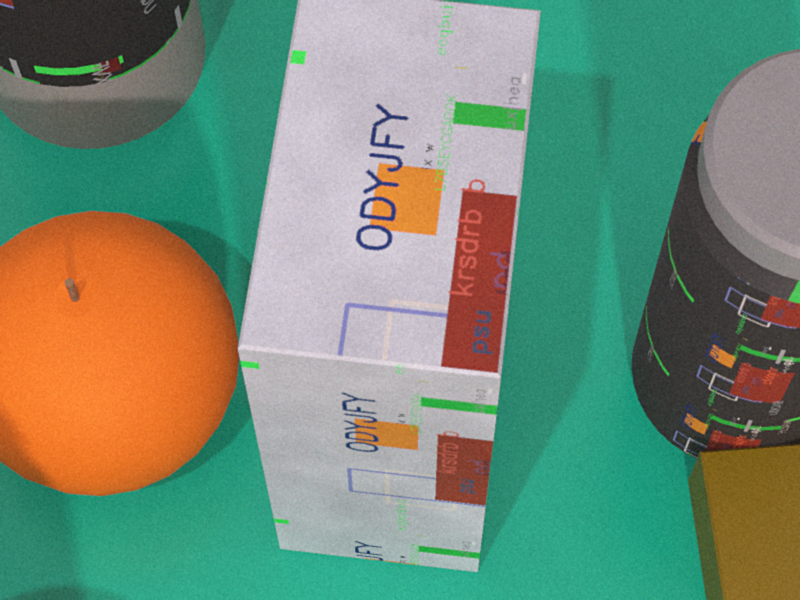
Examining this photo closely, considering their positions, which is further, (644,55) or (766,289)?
(644,55)

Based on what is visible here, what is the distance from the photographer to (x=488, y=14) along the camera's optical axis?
1.509 feet

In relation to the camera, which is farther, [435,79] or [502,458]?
[502,458]

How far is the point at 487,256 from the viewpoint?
0.432 metres

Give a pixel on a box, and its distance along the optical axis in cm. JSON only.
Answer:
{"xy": [388, 274], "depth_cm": 43.0}

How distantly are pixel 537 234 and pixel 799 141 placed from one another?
0.537ft

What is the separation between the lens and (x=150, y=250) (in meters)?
0.528

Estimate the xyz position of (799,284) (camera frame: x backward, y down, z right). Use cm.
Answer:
(-45.7, -0.4, 9.9)

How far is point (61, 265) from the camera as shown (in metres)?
0.520

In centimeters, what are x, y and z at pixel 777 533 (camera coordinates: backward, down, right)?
(-53.7, 6.8, 10.9)

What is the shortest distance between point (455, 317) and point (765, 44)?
0.849 feet

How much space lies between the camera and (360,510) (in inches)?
20.47

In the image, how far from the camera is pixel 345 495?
1.672ft

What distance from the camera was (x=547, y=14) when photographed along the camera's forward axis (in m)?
0.645

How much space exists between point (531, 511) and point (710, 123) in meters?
0.159

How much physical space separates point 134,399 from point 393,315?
116mm

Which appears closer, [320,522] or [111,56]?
[320,522]

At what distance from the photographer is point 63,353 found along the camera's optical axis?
0.510 metres
